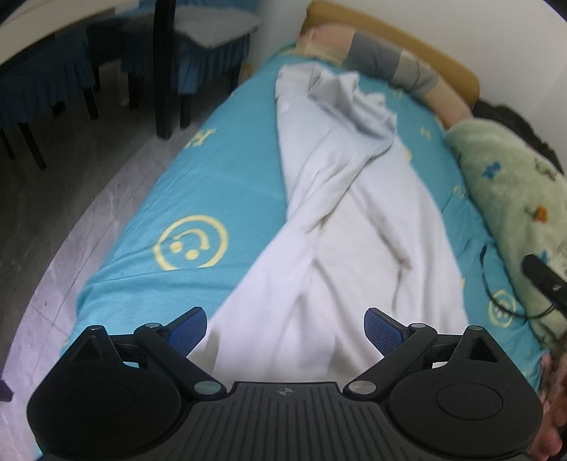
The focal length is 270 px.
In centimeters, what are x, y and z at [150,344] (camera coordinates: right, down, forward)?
(-4.7, 3.4, 7.8)

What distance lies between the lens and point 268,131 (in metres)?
0.36

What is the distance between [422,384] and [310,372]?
16.8cm

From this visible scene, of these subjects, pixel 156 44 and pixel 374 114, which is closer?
pixel 374 114

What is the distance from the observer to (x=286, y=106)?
357 mm

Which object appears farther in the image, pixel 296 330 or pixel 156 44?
pixel 156 44

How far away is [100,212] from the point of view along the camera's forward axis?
2.120ft

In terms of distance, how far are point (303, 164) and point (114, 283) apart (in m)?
0.25

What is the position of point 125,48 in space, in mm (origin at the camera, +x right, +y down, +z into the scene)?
(-564, -695, 591)

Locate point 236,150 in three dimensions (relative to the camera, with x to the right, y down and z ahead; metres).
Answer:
(-0.064, -0.125, 0.323)

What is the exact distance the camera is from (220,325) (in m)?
0.21

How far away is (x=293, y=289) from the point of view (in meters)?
0.23

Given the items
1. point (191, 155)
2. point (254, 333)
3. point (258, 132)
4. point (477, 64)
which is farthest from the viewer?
point (477, 64)

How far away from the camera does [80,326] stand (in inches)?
7.10

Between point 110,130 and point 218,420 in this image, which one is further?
point 110,130

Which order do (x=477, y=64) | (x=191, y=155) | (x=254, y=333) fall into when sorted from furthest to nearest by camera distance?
(x=477, y=64) > (x=191, y=155) > (x=254, y=333)

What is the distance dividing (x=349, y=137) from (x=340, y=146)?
46mm

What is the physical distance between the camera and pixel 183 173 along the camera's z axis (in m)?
0.29

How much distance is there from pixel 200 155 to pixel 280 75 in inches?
9.48

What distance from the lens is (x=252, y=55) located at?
1.06m

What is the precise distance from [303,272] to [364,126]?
0.29m

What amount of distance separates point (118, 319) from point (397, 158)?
17.31 inches

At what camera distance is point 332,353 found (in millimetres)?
216
